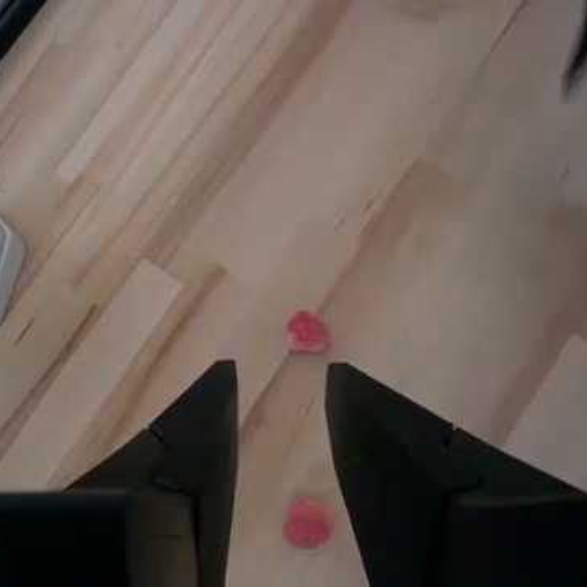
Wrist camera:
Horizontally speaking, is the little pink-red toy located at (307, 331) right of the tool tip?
yes
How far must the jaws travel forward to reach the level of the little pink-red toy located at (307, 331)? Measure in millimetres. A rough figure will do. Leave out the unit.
218
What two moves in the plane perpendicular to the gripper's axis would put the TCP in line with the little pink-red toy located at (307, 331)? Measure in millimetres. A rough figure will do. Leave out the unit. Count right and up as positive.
37, -81
